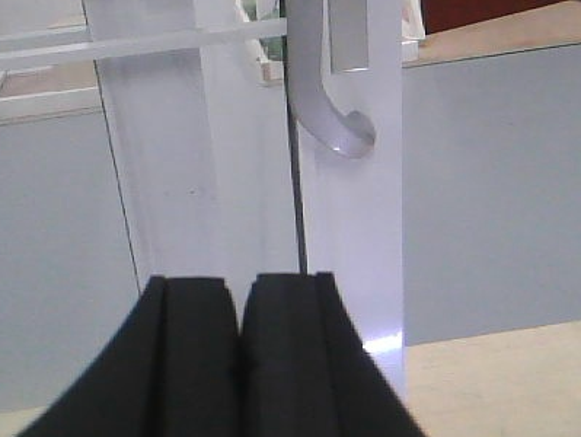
Operator: Tell me if the surface at x=13, y=274 is nearer to the camera than 20 centimetres.
Robot: no
Operator: Tell me if the handle near x=328, y=108 is nearer to the camera than 24 centimetres.
Robot: no
Operator: Tell me if the surface at x=488, y=412 is nearer to the camera than 50 centimetres.
Robot: no
Operator: Tell me if the surface at x=112, y=102 is nearer to the camera than 70 centimetres.
Robot: yes
Operator: Tell me if the surface at x=459, y=395 is nearer to the camera than 80 centimetres.
Robot: no
Operator: Tell me if the surface at x=469, y=276 is nearer to the camera than 380 centimetres.
Robot: yes
Operator: For this image, is the surface at x=125, y=76 less than 30 centimetres away from the camera?
Robot: no
Operator: Depth of the surface at x=487, y=144 from the viewer?
Robot: 213.6 centimetres
